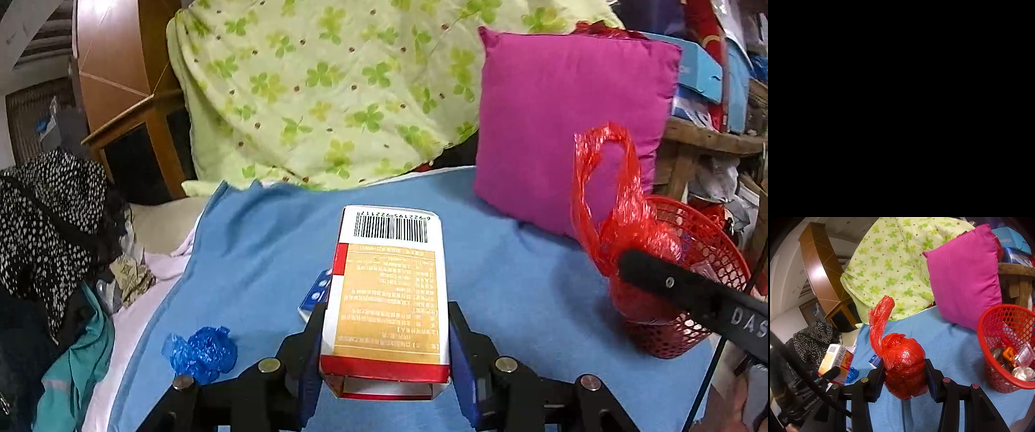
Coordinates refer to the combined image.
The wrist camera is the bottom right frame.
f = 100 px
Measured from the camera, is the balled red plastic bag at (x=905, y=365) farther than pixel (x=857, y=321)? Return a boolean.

False

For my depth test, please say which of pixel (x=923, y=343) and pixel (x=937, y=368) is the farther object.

Pixel (x=923, y=343).

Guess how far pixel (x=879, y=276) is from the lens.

37.3 in.

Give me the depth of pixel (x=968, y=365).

9.7 in.

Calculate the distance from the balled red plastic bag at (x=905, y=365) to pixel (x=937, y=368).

9.4 in.

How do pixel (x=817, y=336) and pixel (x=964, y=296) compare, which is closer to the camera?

Pixel (x=964, y=296).

